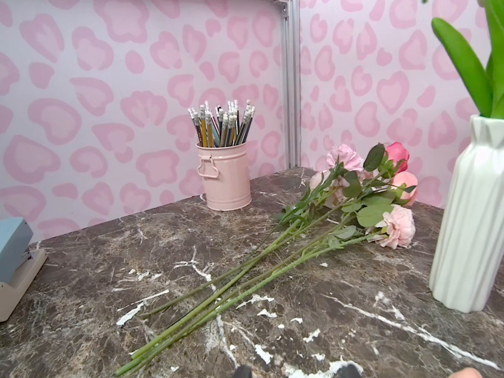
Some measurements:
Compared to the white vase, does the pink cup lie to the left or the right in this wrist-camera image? left
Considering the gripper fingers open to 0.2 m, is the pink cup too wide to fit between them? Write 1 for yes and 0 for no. 0
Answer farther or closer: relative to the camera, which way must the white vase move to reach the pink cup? farther
